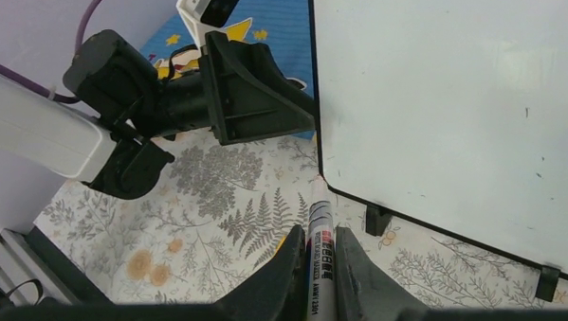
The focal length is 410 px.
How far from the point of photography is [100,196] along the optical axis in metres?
0.643

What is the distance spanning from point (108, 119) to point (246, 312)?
0.376 meters

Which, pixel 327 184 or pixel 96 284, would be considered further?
pixel 96 284

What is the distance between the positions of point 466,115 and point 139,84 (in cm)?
29.6

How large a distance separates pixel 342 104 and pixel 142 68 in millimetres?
195

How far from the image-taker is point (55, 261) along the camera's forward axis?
2.030ft

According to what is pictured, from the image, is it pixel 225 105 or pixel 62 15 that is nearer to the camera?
pixel 225 105

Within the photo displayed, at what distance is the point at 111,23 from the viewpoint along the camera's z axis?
734 mm

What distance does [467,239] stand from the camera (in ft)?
1.113

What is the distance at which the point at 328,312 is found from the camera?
9.5 centimetres

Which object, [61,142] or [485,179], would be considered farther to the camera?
[61,142]

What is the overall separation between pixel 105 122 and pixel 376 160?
260 millimetres

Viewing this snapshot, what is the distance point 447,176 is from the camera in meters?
0.330

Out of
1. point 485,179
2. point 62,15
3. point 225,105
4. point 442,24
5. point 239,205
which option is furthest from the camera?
point 62,15

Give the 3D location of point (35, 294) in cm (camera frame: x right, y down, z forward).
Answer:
(-34.1, 18.5, 58.6)

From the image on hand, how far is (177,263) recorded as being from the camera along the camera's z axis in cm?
50.9

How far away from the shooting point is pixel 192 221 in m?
0.534

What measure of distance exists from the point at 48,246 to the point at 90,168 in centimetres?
31.3

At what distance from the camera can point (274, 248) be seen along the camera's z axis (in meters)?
0.457

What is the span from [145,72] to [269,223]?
0.675ft

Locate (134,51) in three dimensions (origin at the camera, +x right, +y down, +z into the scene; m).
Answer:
(-0.140, -0.102, 0.408)

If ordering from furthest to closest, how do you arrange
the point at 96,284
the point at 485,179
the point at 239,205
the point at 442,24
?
the point at 96,284 → the point at 239,205 → the point at 485,179 → the point at 442,24

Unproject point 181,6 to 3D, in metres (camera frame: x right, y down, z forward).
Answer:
(-0.096, -0.146, 0.410)
